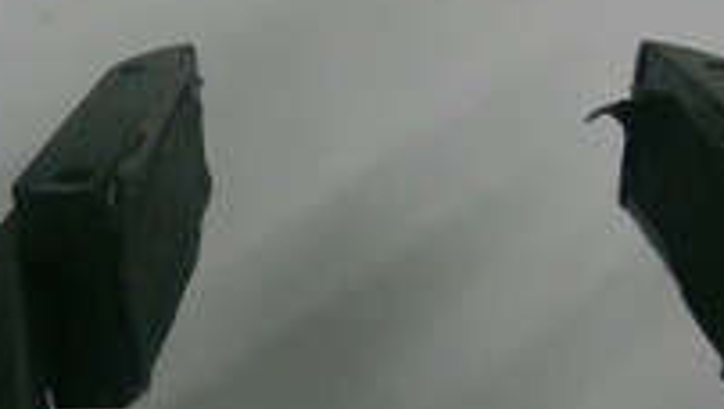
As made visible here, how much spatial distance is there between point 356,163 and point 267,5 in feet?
0.12

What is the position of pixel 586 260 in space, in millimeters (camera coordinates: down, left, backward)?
(10, -40, -140)

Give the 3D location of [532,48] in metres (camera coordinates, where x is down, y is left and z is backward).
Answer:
(-0.031, -0.034, -0.153)

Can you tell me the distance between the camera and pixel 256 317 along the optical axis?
129 millimetres

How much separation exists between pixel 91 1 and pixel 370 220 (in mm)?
67

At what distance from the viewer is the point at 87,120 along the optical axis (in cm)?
8.7

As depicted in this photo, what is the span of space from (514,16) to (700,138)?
0.07 m

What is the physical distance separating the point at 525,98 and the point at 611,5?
31 millimetres

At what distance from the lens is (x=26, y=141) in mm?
134

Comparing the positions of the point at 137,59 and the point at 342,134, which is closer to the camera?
the point at 137,59

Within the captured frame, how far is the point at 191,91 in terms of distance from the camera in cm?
10.3

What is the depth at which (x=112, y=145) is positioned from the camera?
0.269ft

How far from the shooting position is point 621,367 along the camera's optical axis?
5.32 inches

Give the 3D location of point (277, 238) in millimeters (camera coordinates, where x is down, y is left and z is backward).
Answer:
(5, 14, -134)

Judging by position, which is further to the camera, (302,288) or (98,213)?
(302,288)

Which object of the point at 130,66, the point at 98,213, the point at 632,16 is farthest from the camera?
the point at 632,16

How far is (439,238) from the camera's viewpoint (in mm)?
138

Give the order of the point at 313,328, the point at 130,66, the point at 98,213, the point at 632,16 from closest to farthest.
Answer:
the point at 98,213 → the point at 130,66 → the point at 313,328 → the point at 632,16

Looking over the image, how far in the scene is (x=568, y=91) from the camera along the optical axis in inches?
5.95

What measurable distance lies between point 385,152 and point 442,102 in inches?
0.62

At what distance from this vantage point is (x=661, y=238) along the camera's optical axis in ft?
0.33

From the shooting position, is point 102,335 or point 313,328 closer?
point 102,335

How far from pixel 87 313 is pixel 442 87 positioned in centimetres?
8.7
